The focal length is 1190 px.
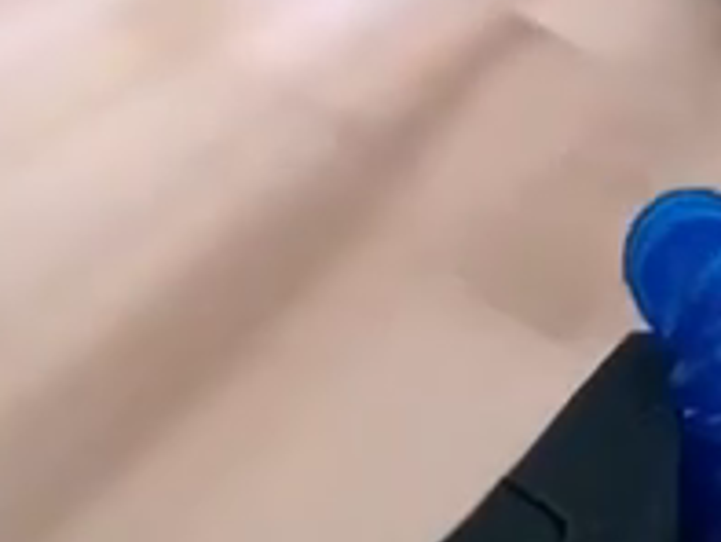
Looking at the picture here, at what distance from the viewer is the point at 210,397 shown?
11.64 inches

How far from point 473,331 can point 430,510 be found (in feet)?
0.201

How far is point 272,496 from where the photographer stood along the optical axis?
278 mm

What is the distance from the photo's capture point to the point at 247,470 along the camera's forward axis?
282mm

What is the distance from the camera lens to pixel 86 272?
31.7cm

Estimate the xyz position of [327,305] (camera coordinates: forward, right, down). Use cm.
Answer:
(32.4, -0.7, 0.9)

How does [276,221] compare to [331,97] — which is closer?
[276,221]

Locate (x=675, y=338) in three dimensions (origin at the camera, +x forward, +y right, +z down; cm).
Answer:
(9.4, 2.5, 0.6)

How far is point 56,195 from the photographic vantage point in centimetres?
33.5

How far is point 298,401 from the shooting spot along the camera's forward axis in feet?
0.981

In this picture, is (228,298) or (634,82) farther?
(634,82)

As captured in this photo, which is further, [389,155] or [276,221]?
[389,155]

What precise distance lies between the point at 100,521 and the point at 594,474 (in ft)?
0.674

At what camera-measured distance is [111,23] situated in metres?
0.398

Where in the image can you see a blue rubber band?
(711,338)

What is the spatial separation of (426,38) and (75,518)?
0.748ft

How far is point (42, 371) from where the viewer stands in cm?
29.2

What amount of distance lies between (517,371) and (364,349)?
41 mm
